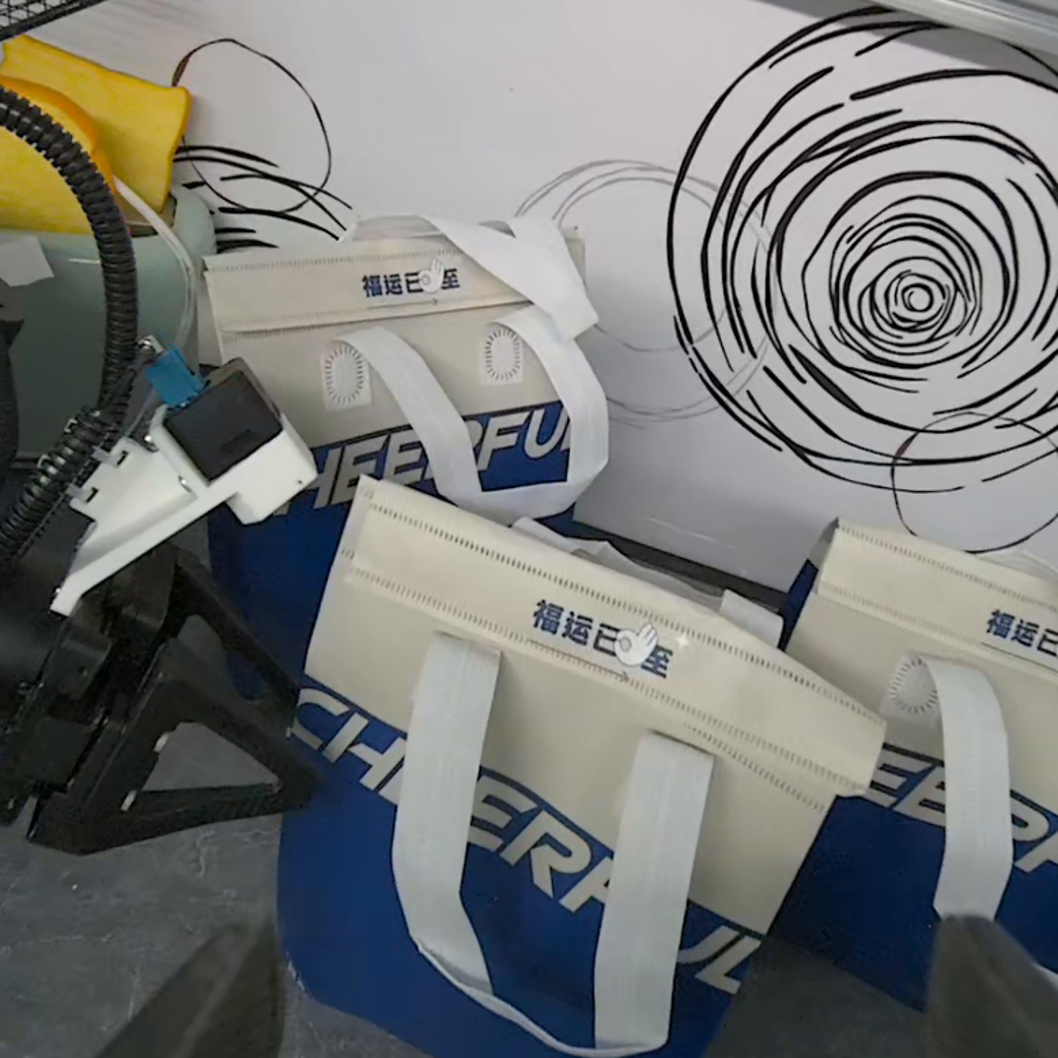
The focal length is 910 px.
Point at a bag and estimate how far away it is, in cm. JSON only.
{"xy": [584, 759], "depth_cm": 30.2}
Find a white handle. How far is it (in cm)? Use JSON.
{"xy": [457, 686], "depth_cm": 29.8}
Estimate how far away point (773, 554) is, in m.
0.737
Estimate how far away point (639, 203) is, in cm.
61.7
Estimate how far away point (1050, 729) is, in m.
0.376
